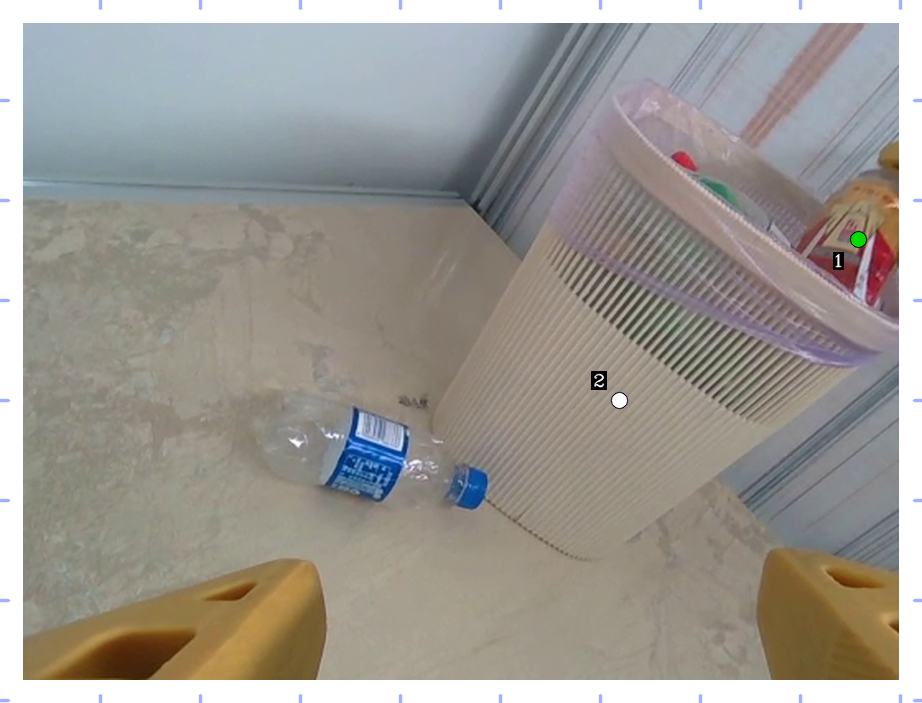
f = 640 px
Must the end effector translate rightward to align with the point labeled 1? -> yep
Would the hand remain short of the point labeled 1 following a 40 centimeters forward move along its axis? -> nope
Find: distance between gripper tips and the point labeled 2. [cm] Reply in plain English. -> Measured from the fingertips, the point labeled 2 is 34.0 centimeters away.
